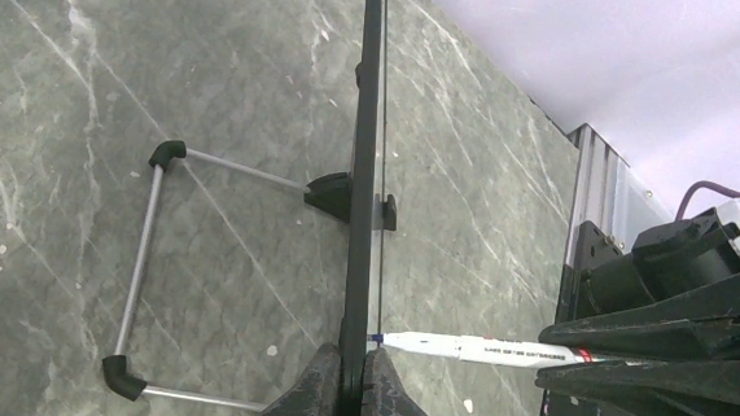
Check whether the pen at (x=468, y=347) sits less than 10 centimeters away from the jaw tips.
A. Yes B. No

A

